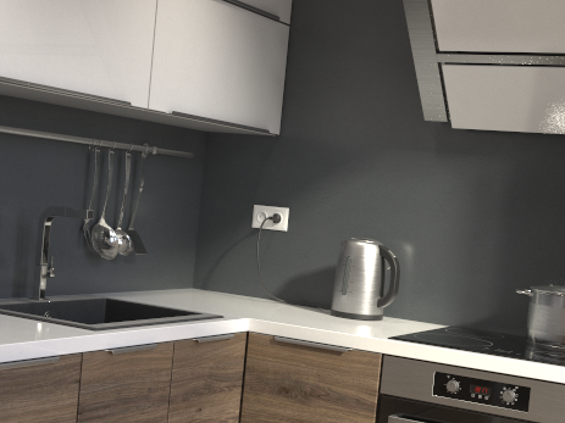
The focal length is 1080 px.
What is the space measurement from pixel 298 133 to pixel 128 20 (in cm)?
99

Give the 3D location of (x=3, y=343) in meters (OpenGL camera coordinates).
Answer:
(-0.62, -0.29, -2.39)

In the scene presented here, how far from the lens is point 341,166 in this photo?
152 inches

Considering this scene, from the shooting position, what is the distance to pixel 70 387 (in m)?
2.58

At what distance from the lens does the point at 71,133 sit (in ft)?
11.3

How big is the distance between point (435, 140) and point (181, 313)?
3.50 feet

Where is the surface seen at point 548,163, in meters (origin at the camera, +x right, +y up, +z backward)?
(0.85, 0.15, -3.50)

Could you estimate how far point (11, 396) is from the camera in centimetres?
240

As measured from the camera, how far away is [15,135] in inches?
126

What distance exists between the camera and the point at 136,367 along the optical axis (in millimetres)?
2814

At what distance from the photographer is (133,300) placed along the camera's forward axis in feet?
11.5

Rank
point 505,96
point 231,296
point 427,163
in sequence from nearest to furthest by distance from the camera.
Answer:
point 505,96 → point 427,163 → point 231,296

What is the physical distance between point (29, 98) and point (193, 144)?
0.96 metres

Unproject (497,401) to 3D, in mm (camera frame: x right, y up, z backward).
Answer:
(587, -520, -2944)

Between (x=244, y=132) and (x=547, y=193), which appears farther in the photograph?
(x=244, y=132)

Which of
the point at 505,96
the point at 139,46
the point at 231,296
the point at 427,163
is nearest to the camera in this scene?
the point at 139,46

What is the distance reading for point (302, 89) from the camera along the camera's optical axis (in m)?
3.93

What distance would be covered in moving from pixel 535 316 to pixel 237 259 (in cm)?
123

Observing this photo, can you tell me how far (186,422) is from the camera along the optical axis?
10.0ft

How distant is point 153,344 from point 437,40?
1.33 metres

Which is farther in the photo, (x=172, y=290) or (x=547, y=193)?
(x=172, y=290)

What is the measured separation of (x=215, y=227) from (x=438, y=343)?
4.13 feet
